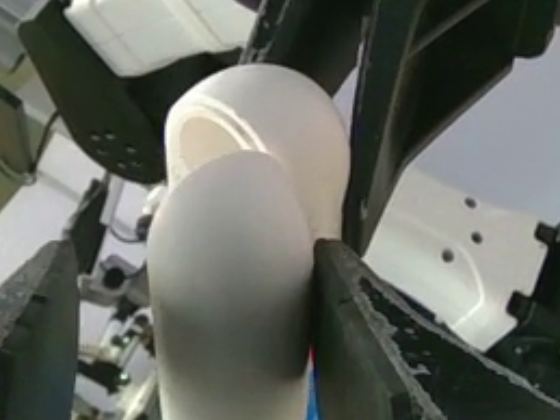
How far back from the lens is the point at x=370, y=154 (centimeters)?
It's 16.5 cm away.
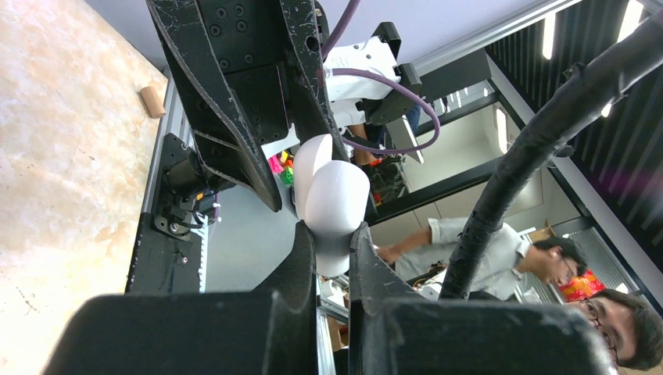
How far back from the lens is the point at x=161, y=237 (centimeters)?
It's 49.7 cm away.
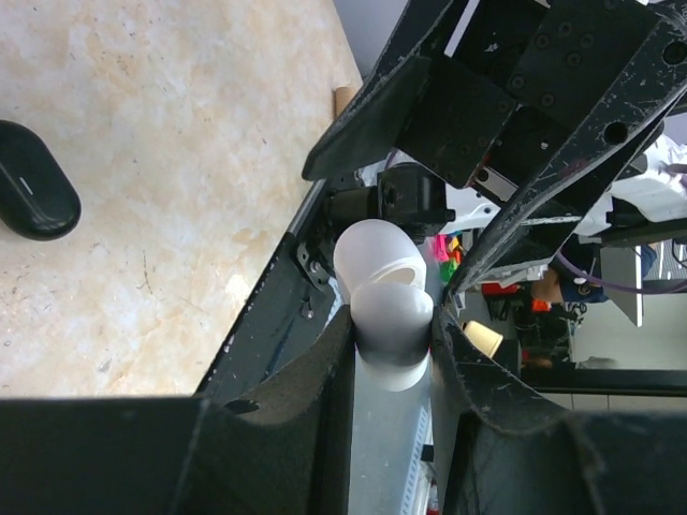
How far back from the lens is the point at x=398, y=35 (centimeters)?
It's 18.0 cm away.
